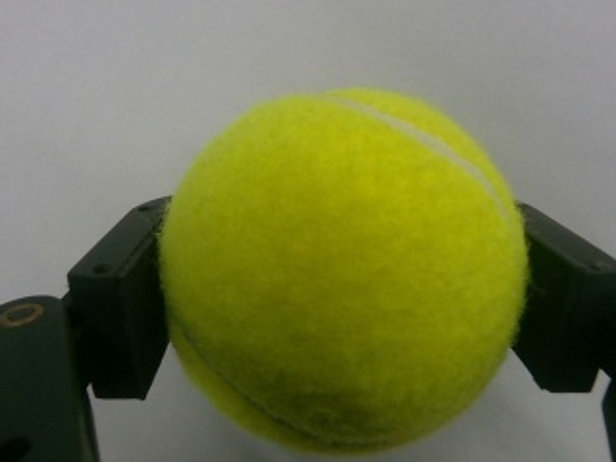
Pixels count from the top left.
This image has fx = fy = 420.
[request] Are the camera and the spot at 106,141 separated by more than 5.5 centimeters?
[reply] Yes
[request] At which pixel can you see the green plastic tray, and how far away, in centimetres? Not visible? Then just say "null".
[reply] null
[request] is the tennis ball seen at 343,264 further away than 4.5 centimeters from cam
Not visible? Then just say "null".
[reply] Yes
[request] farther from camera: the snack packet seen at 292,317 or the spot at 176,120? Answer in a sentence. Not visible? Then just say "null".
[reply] null
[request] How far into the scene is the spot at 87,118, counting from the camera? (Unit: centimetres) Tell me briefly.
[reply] 13 centimeters or so.
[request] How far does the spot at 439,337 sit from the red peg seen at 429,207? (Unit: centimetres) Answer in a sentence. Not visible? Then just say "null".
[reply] null
